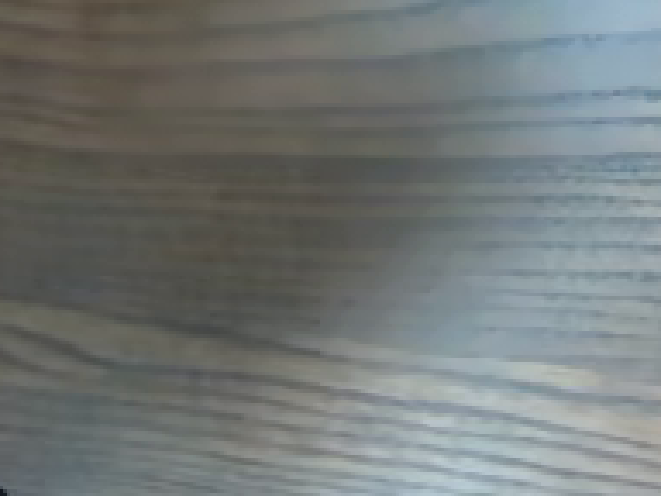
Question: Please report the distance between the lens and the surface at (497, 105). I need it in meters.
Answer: Approx. 0.285 m

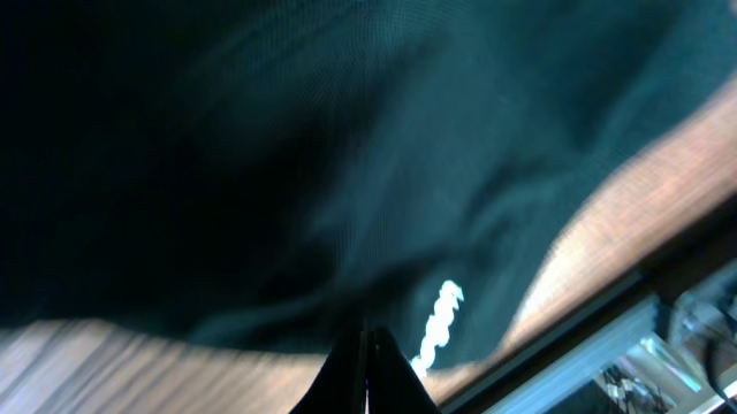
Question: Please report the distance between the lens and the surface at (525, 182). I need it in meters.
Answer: Approx. 0.125 m

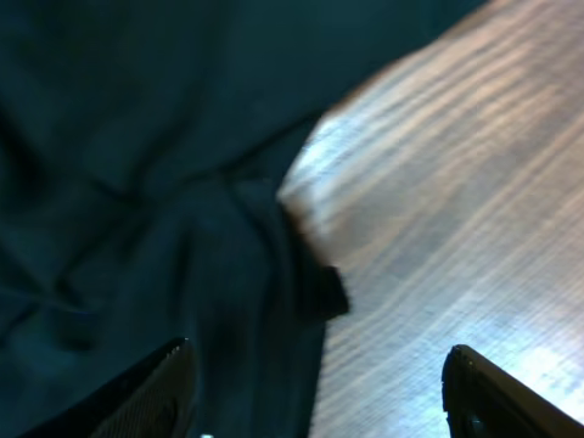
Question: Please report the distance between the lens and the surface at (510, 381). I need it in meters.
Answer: Approx. 0.069 m

